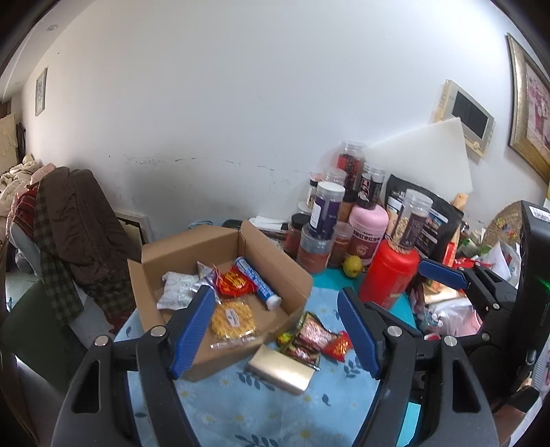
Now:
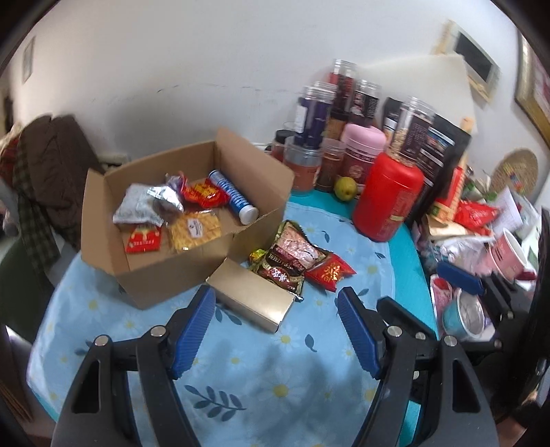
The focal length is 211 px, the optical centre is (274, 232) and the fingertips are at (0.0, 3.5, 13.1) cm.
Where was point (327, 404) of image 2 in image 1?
[339, 441]
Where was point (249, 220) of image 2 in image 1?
[274, 308]
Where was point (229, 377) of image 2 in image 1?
[268, 427]
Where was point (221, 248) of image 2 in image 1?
[259, 340]
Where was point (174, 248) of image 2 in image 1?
[217, 335]
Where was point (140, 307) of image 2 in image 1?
[192, 380]
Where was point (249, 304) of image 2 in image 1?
[280, 376]
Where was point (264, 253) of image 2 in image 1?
[290, 338]
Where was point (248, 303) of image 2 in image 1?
[279, 375]
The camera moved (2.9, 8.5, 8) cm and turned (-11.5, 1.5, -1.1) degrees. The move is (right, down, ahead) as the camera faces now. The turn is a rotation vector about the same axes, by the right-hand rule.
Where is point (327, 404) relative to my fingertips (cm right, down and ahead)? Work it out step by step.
In image 1: (339, 441)
Lens distortion: too large to triangulate
Estimated depth ≈ 17.3 cm
Right of the camera ≈ 6.0 cm
Down from the camera ≈ 19.4 cm
Offset = (right, down, depth) - fingertips = (6.0, 19.4, 17.3) - (0.0, 3.5, 13.1) = (6.0, 15.9, 4.2) cm
Would closing now pinch that exact spot? no
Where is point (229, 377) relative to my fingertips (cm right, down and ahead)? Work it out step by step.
In image 1: (268, 427)
Lens distortion: too large to triangulate
Estimated depth ≈ 18.8 cm
Right of the camera ≈ -5.0 cm
Down from the camera ≈ 16.0 cm
Offset = (right, down, depth) - fingertips = (-5.0, 16.0, 18.8) - (0.0, 3.5, 13.1) = (-5.0, 12.5, 5.7) cm
Would closing now pinch that exact spot? no
